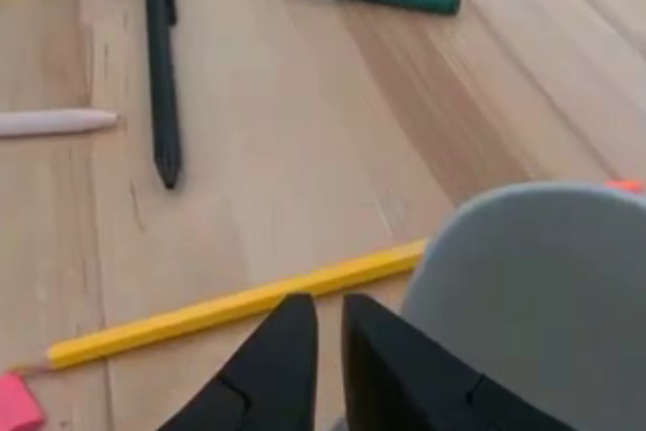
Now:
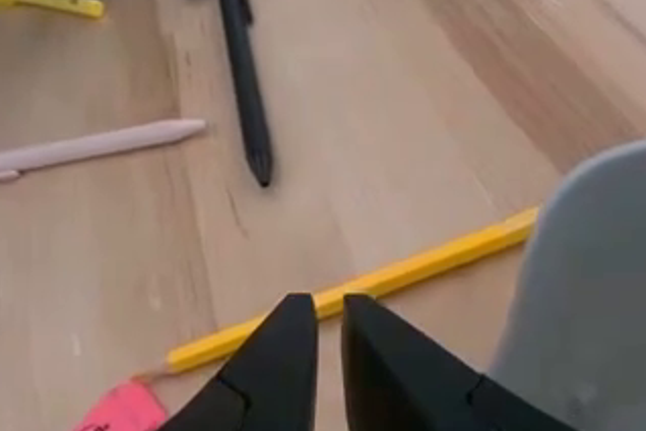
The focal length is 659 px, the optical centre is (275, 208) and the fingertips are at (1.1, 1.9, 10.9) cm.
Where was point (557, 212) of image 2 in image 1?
[447, 241]
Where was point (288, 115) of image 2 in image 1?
[201, 120]
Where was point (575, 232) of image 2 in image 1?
[462, 262]
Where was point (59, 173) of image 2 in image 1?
out of view
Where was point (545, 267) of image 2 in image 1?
[430, 292]
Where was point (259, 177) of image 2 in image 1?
[165, 179]
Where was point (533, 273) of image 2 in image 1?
[419, 296]
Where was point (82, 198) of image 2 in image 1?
out of view
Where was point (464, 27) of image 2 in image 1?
[381, 56]
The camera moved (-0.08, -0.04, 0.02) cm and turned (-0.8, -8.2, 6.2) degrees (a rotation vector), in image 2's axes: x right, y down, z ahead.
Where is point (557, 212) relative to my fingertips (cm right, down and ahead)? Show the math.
In image 1: (447, 241)
Lens distortion: small
With the camera's turn undone = (447, 241) rotated by (0.8, 8.2, -6.2) degrees = (554, 208)
Parallax in y = 208 - 212 = -4 px, too small to triangulate
Depth by eye: about 9.8 cm
Right of the camera = (x - centre x) * depth / focal length = (557 - 275) * 9.8 / 659 = 4.2 cm
Down from the camera = (y - centre y) * depth / focal length = (212 - 208) * 9.8 / 659 = 0.1 cm
Offset = (right, down, depth) - fingertips = (4.2, 0.1, 9.8) - (1.1, 1.9, 10.9) = (3.1, -1.8, -1.1) cm
Between the fingers? no
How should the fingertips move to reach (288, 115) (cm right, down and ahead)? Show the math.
In image 1: (201, 120)
Lens distortion: small
With the camera's turn undone = (201, 120) rotated by (0.8, 8.2, -6.2) degrees = (286, 115)
Parallax in x = 286 - 288 = -2 px, too small to triangulate
Depth by eye: about 25.5 cm
Right of the camera = (x - centre x) * depth / focal length = (288 - 275) * 25.5 / 659 = 0.5 cm
Down from the camera = (y - centre y) * depth / focal length = (115 - 208) * 25.5 / 659 = -3.6 cm
Offset = (right, down, depth) - fingertips = (0.5, -3.6, 25.5) - (1.1, 1.9, 10.9) = (-0.6, -5.5, 14.6) cm
Between the fingers? no
